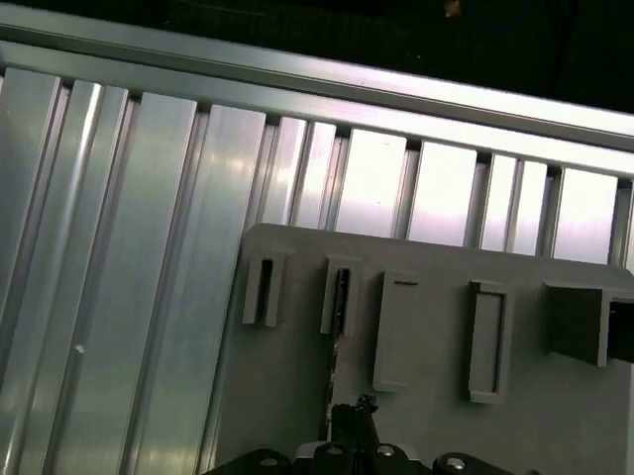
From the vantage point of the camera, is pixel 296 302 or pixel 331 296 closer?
pixel 331 296

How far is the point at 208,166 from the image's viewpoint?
21.3 cm

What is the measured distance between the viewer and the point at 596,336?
166 mm

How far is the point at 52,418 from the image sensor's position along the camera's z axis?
0.673ft

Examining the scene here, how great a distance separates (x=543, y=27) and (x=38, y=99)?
3.987ft

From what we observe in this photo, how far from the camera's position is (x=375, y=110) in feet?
0.709

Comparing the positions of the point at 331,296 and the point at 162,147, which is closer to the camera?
the point at 331,296

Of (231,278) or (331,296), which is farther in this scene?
(231,278)

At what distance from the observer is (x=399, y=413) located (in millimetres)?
194

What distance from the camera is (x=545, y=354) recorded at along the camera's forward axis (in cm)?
20.2

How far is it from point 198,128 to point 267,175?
0.047 m

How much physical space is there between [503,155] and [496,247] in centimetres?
5.2

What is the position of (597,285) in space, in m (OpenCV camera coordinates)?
(0.150, 0.023, 0.206)

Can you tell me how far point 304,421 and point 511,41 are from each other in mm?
1156

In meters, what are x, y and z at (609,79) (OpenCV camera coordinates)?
(0.767, -0.426, 1.012)

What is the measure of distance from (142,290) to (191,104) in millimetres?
105

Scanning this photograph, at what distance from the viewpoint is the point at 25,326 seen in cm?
20.8

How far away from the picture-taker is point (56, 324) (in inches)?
8.18

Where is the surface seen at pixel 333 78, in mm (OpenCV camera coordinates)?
(10, -91, 216)

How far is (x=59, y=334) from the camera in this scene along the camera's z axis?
20.7 centimetres

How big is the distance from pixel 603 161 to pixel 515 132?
0.169 feet
